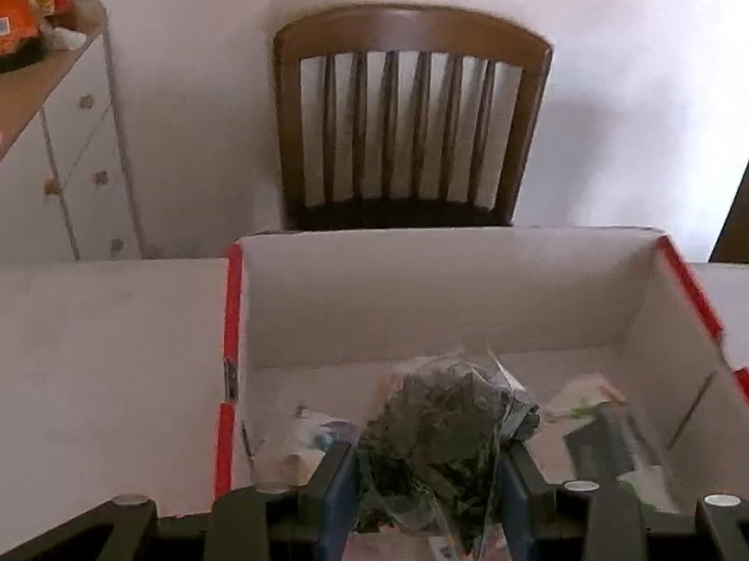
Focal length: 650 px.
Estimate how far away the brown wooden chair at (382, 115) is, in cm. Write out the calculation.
Real span ~ 43.8 cm
Opposite edges: (276, 118), (538, 112)
Span in pixels = sqrt((538 - 276)**2 + (118 - 112)**2) = 262 px
Distance from the camera = focal length * real span / span in pixels = 650 * 43.8 / 262 = 108.7 cm
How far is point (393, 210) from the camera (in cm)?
115.6
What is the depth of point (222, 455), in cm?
26.1
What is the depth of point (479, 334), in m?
0.45
